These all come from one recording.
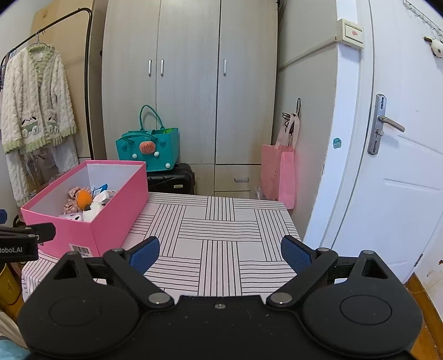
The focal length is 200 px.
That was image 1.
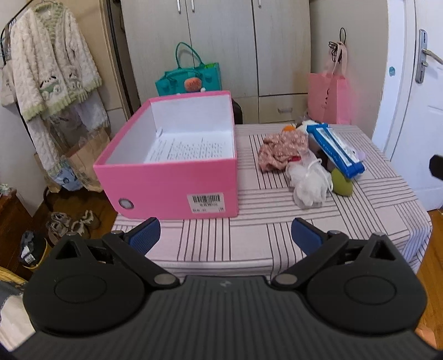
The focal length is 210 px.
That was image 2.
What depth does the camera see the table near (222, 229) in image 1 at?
Around 0.462 m
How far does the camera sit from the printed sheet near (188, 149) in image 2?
Around 0.470 m
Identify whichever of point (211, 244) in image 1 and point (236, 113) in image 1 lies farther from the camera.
Point (236, 113) in image 1
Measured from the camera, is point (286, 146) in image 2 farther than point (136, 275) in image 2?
Yes
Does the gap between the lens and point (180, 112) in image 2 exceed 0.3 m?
Yes
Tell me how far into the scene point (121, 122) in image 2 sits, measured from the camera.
Around 1.277 m
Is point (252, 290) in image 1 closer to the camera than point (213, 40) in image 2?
Yes
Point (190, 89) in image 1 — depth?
Around 1.060 m
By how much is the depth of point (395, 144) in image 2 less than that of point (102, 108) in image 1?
0.394 m
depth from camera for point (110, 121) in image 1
Around 1.077 m
